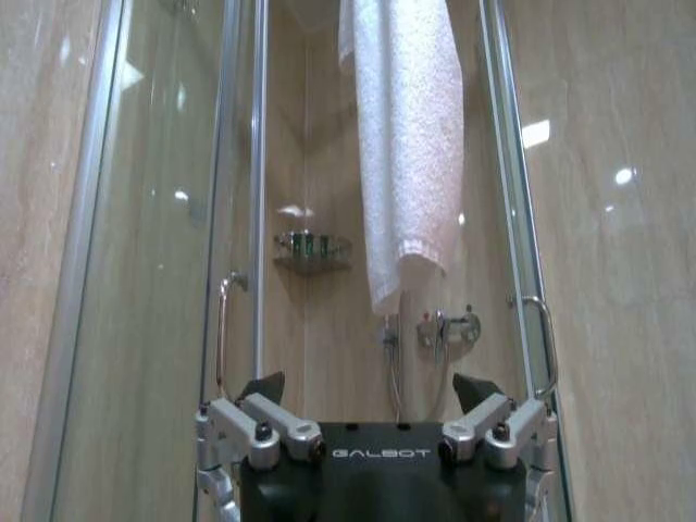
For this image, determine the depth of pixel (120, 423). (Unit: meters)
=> 0.580
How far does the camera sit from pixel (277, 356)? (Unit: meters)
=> 1.260
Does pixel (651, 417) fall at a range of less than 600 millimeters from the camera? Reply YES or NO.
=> NO
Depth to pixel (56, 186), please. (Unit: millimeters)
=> 709
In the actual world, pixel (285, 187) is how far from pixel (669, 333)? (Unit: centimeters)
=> 125.2
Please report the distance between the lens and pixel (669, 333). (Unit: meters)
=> 0.881
